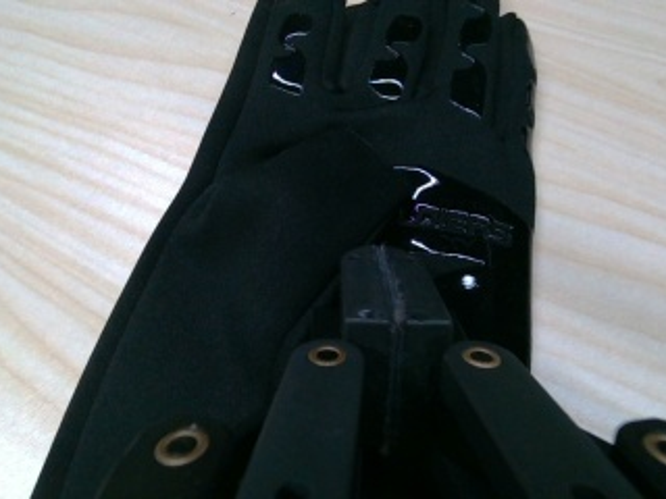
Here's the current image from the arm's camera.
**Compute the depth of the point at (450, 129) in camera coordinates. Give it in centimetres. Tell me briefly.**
The point at (450, 129) sits about 14.0 centimetres away.

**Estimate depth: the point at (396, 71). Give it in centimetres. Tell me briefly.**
Its depth is about 16.2 centimetres.

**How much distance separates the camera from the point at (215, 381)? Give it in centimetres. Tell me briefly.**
That's 9.2 centimetres.

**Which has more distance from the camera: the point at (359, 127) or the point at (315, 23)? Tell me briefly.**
I think the point at (315, 23).

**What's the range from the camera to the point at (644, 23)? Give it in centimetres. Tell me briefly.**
17.6 centimetres from the camera.

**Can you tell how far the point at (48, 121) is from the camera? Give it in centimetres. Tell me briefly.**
It's about 15.5 centimetres away.

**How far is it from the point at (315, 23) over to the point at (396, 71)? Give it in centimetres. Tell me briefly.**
Straight line: 3.8 centimetres.

